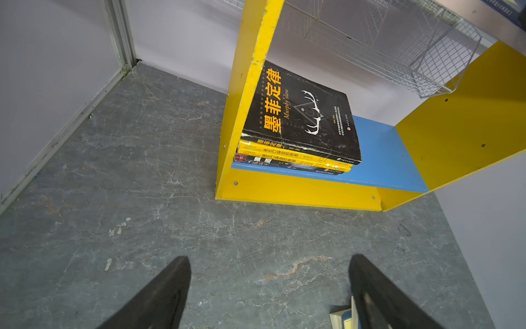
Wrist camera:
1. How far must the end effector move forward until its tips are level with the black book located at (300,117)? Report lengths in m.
0.242m or so.
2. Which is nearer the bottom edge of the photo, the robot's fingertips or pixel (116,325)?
Pixel (116,325) is nearer the bottom of the photo than the robot's fingertips.
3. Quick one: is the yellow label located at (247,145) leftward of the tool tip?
Yep
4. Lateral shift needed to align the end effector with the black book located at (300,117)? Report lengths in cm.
Close to 6.0cm to the right.
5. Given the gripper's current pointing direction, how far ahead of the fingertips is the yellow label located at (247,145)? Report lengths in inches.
Roughly 7.4in ahead of the tips.
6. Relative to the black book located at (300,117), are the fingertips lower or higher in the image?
The fingertips are lower in the image.
